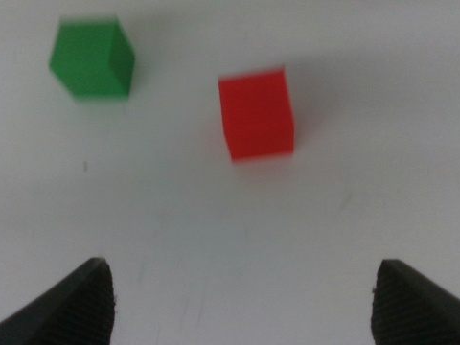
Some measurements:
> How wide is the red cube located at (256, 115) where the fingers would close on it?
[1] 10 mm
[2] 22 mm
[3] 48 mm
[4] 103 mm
3
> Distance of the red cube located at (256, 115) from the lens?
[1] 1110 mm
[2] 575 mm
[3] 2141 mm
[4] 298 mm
4
